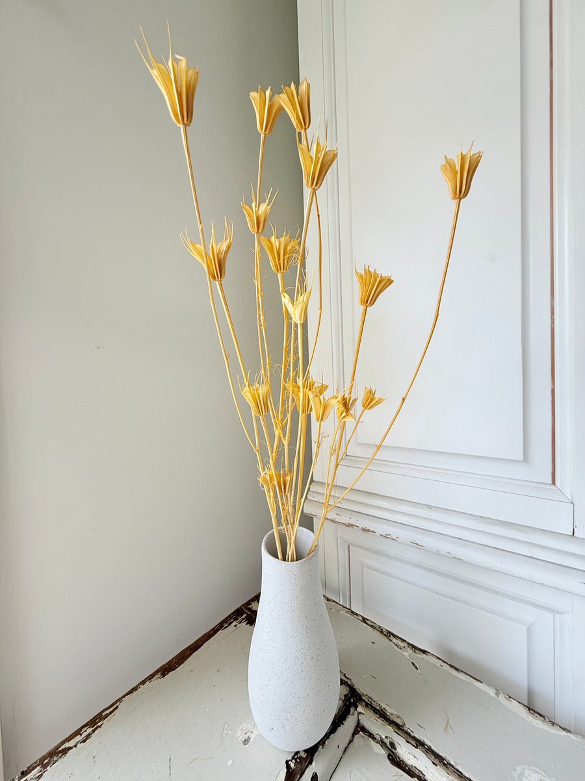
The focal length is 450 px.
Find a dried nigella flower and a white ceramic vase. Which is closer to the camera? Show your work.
Dried nigella flower: at (174, 82), depth ≈ 33.7 cm
White ceramic vase: at (292, 651), depth ≈ 42.3 cm
Comparison: 33.7 < 42.3
Closer to the camera: dried nigella flower
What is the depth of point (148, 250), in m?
0.58
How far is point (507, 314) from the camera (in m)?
0.50
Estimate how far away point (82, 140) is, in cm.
51.0
